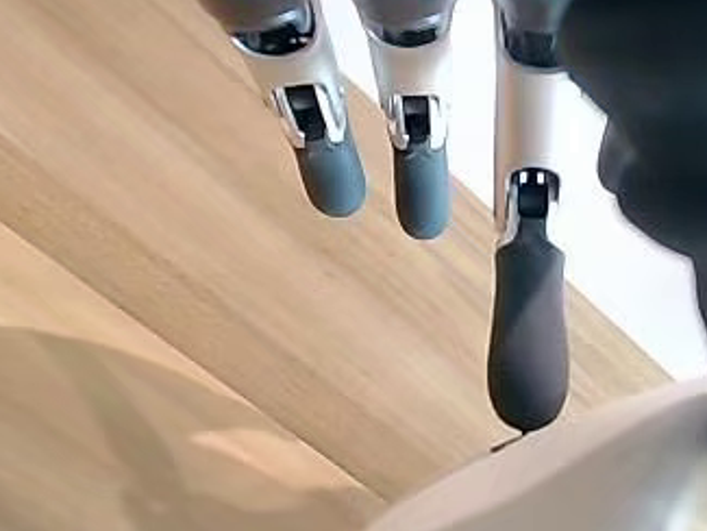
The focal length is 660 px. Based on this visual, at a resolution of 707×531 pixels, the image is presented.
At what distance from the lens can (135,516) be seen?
9.7 centimetres

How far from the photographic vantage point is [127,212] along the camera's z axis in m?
0.12

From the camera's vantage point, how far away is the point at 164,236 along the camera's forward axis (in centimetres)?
12.5

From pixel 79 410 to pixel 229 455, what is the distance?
0.074ft

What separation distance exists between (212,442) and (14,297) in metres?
0.04

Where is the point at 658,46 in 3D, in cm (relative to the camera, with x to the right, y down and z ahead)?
(2.3, -1.7, 4.9)

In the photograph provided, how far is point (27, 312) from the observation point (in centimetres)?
10.5

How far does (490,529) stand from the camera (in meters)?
0.09

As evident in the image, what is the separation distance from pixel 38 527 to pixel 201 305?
56 mm

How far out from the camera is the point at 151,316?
122 mm

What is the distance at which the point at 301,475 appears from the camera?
113 millimetres

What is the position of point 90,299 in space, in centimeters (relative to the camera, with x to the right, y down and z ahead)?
(-4.1, 0.6, 11.4)

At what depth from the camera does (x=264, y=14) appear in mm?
99

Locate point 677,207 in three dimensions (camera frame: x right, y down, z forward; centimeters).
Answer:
(2.8, -0.5, 5.3)

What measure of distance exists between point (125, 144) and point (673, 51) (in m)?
0.10

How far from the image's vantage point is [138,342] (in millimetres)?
113

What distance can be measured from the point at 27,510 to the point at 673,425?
0.275 feet
